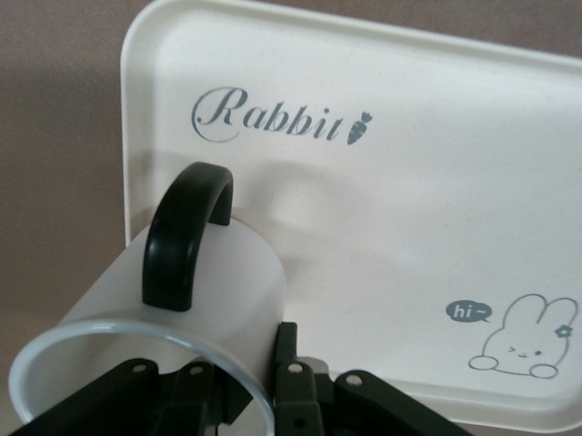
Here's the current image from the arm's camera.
* **straight-line distance the spot at column 50, row 381 to the cup near column 173, row 318:** 0.07 meters.
* **the cup near column 173, row 318 depth value:** 0.10 meters.
* **the spot at column 85, row 297 depth:** 0.12 meters.
